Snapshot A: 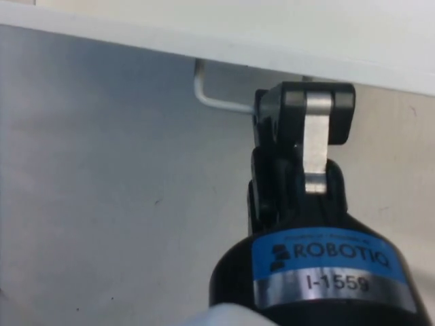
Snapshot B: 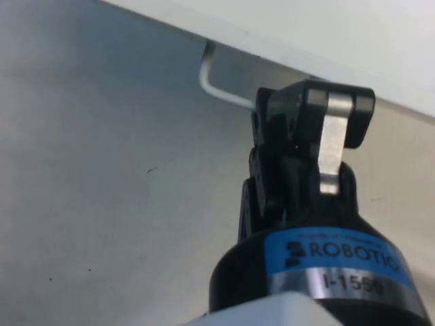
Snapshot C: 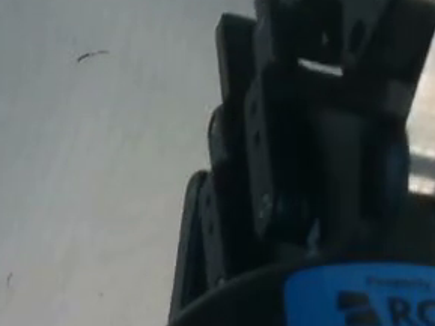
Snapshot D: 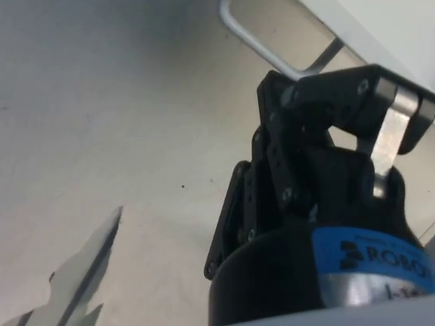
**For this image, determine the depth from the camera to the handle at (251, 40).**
19.3 in

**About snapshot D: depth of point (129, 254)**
20.9 in

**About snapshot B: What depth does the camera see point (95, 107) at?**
21.4 in

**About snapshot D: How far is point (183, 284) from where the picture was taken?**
22.3 in

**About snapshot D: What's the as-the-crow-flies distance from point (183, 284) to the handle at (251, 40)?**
11.5 in

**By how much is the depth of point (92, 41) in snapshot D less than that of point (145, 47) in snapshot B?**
3.0 in

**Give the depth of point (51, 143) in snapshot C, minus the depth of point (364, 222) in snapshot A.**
-3.8 in

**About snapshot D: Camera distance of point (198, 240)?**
21.9 in

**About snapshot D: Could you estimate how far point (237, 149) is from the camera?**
20.9 in

